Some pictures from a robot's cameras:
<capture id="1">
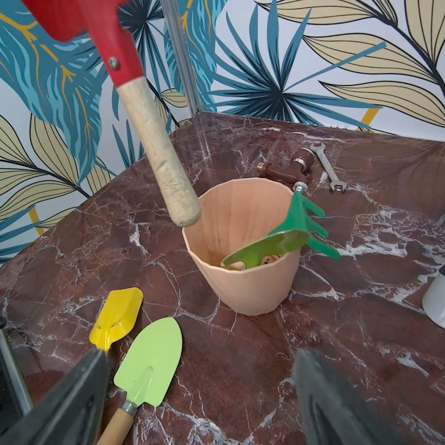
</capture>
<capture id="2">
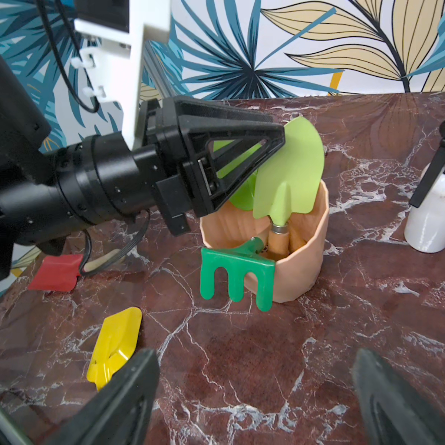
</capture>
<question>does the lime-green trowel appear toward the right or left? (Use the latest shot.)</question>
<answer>right</answer>
